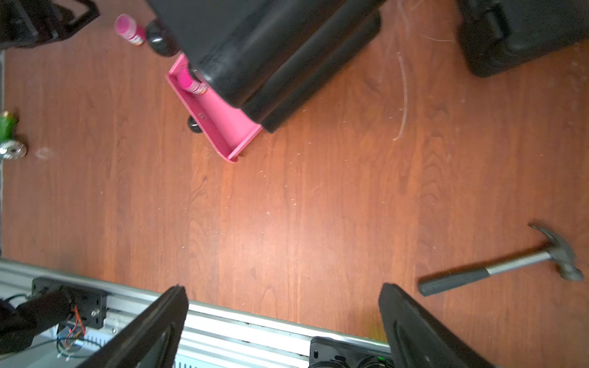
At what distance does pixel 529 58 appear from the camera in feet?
0.75

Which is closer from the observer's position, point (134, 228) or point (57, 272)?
point (134, 228)

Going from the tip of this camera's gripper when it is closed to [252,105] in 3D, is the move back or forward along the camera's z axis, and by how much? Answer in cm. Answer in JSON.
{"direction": "forward", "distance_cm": 11.9}

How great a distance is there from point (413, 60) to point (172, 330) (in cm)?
36.0

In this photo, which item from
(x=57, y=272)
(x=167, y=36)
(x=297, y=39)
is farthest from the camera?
(x=57, y=272)

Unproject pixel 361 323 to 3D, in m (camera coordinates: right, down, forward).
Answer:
(0.112, 0.195, 0.304)

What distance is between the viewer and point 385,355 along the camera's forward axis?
270 millimetres

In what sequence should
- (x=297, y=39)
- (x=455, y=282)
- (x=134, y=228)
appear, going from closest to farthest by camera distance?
(x=297, y=39) < (x=455, y=282) < (x=134, y=228)

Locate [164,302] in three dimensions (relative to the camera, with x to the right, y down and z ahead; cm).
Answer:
(-4.7, 4.4, 8.0)

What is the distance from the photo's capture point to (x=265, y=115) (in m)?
0.23

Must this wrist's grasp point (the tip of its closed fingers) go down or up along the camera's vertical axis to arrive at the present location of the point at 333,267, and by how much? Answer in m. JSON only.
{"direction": "down", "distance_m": 0.070}

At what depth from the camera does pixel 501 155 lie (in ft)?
0.85

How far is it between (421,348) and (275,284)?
0.920 ft

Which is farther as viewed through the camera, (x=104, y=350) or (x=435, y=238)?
(x=435, y=238)

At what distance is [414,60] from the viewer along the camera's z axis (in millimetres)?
279

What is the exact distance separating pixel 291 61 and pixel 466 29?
22.2 centimetres

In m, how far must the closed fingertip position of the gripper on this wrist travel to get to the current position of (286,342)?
0.30

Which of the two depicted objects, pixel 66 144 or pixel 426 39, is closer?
pixel 426 39

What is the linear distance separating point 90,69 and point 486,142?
0.68 m

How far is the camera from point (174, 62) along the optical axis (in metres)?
0.36

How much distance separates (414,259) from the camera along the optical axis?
28.4 cm

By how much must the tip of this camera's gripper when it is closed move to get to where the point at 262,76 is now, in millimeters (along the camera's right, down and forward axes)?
(-20, -133, 79)

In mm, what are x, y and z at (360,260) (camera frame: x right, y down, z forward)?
(110, 108, 301)

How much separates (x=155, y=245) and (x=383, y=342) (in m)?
0.40

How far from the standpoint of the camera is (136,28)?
367 millimetres

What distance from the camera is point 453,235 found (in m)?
0.27

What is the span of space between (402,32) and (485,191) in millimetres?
225
